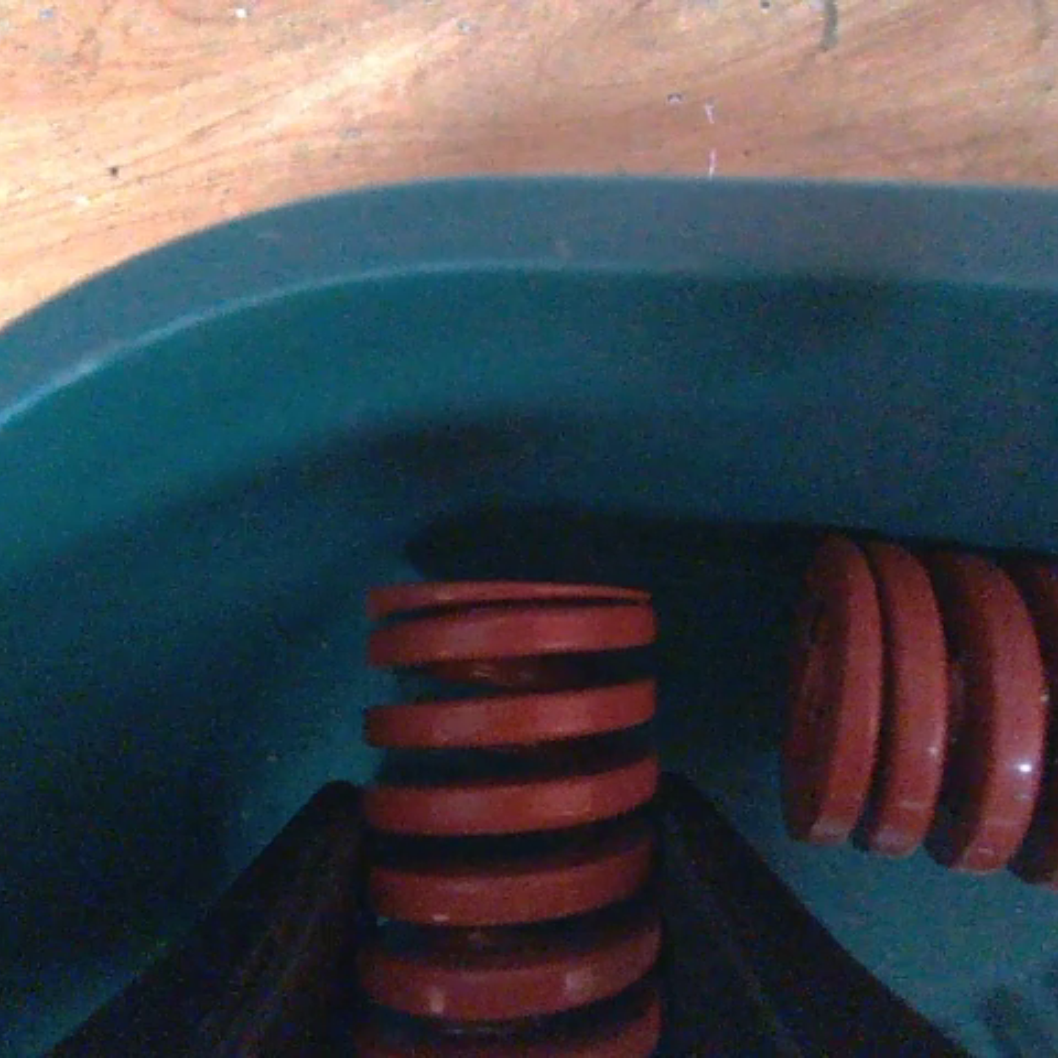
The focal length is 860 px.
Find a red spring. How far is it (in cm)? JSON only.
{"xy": [514, 946], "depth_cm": 7.5}
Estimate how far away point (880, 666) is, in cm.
7.1
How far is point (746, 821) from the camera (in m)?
0.095
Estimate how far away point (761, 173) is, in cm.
11.0
